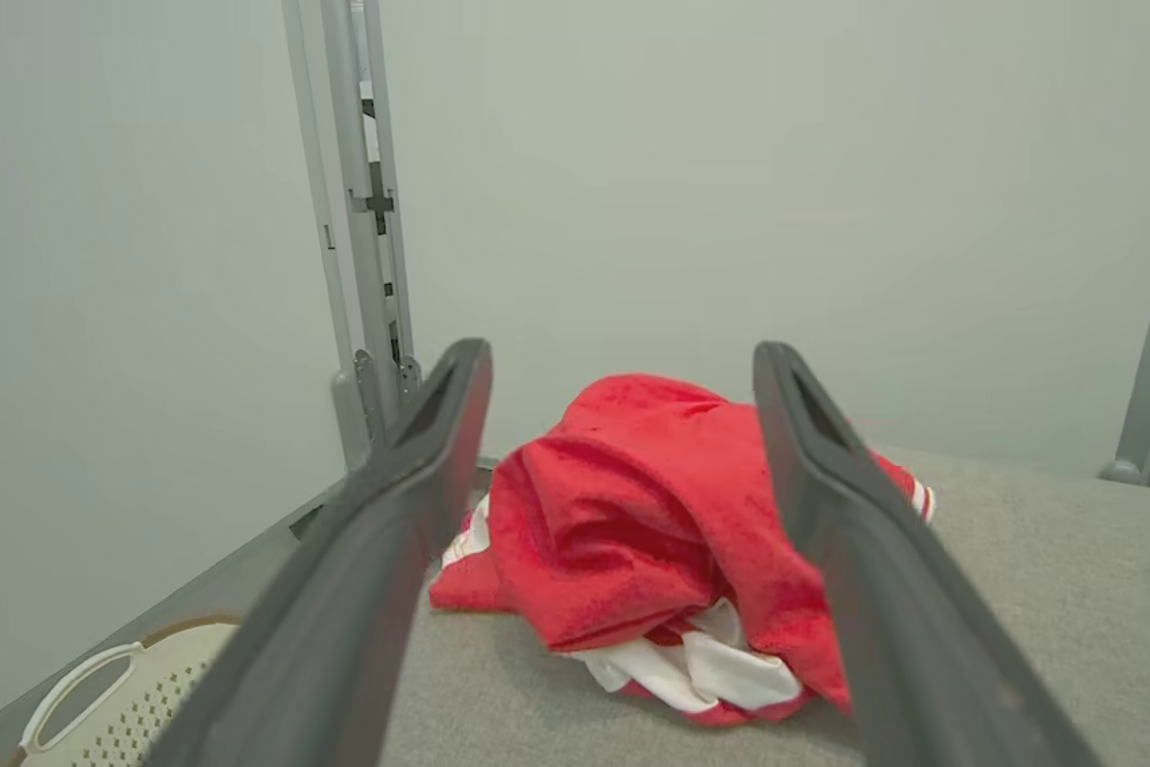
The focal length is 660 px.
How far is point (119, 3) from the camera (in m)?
0.594
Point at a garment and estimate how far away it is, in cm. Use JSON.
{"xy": [621, 544], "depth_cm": 27.8}
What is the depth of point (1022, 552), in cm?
36.1
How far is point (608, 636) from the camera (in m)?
0.282
